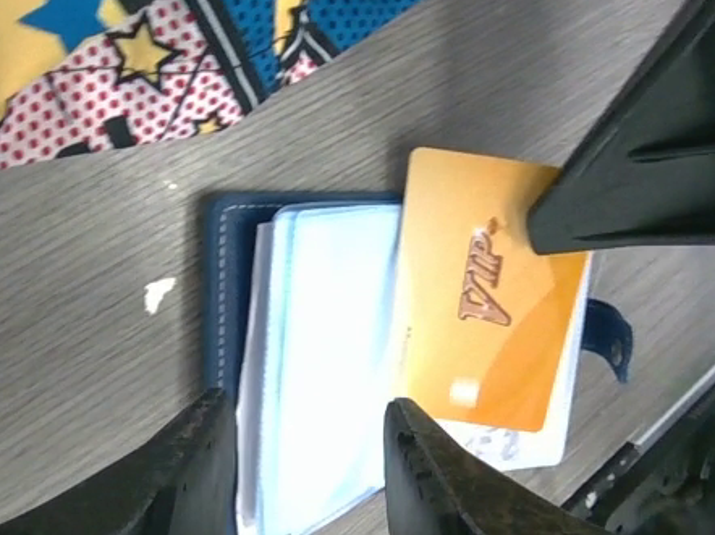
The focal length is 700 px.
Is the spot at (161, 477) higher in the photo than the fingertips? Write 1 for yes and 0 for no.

0

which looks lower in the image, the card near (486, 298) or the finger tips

the finger tips

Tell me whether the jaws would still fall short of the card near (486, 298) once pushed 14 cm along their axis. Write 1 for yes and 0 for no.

0

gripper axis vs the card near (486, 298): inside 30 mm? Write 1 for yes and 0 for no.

0

